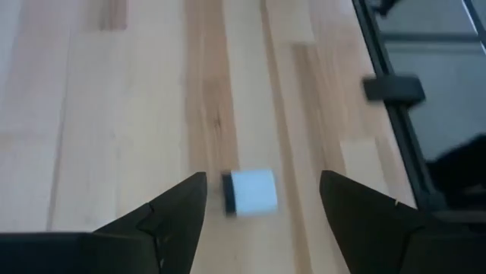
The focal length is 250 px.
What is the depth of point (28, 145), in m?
0.179
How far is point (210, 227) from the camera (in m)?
0.176
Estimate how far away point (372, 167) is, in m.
0.206
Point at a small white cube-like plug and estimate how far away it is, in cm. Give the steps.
Position in the image: (250, 190)
Opposite edges: (223, 195), (275, 189)
Apparent span = sqrt((275 - 223)^2 + (195 - 189)^2) = 52 px
Real span ≈ 3.5 cm
Distance from the camera = focal length * real span / apparent span = 250 * 3.5 / 52 = 16.8 cm
